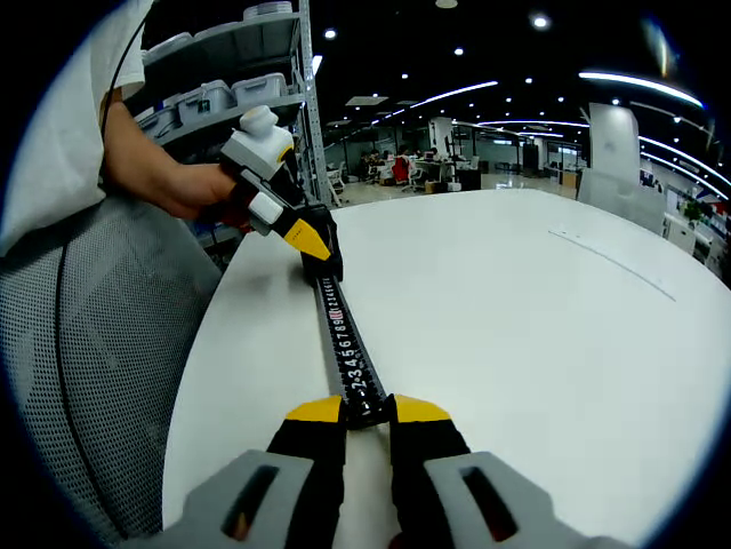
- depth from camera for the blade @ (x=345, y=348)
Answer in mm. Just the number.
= 160
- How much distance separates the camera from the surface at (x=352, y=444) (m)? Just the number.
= 0.113
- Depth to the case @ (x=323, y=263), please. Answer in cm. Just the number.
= 26.4
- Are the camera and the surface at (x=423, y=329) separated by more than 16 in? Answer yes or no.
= no
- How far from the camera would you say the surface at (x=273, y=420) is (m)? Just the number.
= 0.129
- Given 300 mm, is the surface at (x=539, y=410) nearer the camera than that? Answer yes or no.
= yes
